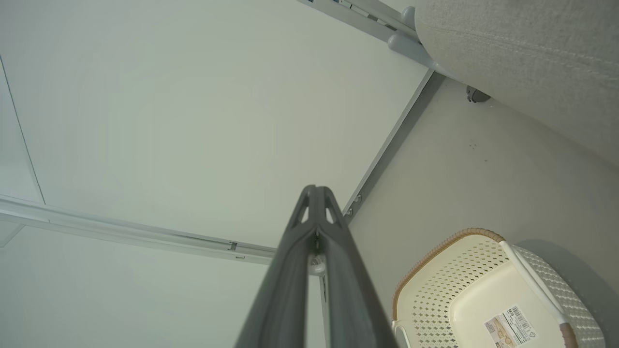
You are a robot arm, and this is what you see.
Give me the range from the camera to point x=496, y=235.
33.9 cm
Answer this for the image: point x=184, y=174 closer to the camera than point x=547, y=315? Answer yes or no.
No
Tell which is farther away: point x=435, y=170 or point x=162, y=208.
Point x=162, y=208
